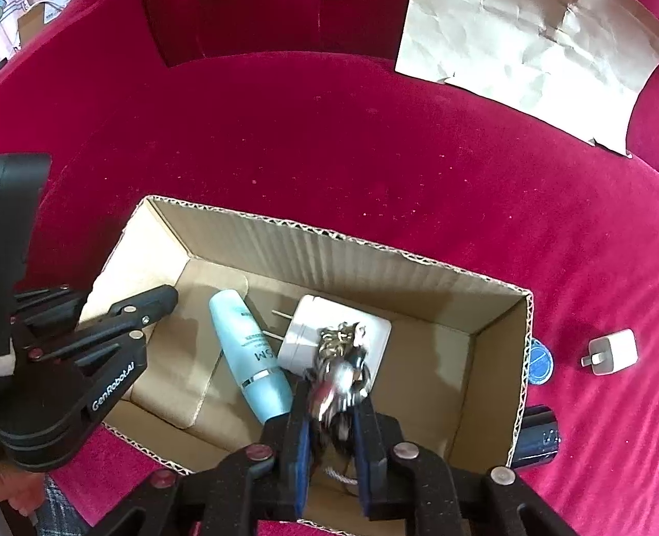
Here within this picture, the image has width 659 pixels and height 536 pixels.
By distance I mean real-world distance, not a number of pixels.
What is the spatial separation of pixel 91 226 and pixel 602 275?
44.1cm

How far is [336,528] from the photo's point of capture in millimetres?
85

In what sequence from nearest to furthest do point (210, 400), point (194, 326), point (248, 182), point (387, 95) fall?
point (210, 400) < point (194, 326) < point (248, 182) < point (387, 95)

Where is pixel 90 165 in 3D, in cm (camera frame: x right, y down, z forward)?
(-27.1, -12.9, 27.4)

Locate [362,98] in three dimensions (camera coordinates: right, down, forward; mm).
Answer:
(30, -163, 270)

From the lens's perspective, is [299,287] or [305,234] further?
[299,287]

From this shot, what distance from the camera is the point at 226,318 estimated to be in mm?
165

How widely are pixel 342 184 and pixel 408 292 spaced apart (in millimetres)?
107

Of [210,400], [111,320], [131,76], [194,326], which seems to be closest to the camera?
[111,320]

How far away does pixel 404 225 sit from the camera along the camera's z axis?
20.9 centimetres

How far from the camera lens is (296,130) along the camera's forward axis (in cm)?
25.5

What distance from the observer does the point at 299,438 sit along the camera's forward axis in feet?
0.256

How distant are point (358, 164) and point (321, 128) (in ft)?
0.178

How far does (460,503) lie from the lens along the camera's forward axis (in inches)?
2.25

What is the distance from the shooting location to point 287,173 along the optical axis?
0.766ft

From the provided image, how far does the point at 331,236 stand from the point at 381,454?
89mm

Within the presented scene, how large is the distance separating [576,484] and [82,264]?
1.389 feet

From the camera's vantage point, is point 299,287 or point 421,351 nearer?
point 421,351

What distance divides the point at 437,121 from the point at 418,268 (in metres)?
0.190

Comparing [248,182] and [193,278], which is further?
[248,182]

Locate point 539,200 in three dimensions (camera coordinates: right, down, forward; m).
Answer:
(0.171, -0.061, 0.214)

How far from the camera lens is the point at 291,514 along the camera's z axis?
0.189 feet

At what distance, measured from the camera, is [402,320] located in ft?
0.587
